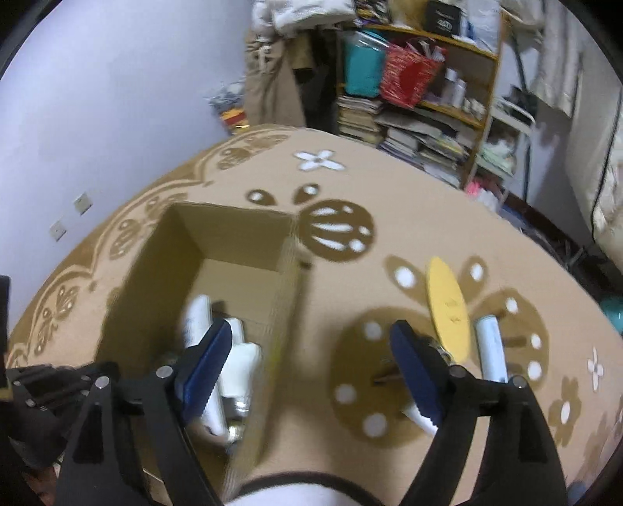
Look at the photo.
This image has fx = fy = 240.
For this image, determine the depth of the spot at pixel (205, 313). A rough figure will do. roughly 9 in
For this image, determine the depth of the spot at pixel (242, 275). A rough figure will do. roughly 12 in
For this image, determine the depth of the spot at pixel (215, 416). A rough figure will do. roughly 6 in
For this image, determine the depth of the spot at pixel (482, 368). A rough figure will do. roughly 8 in
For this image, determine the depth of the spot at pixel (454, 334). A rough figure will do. roughly 9 in
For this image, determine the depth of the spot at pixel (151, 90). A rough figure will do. roughly 29 in
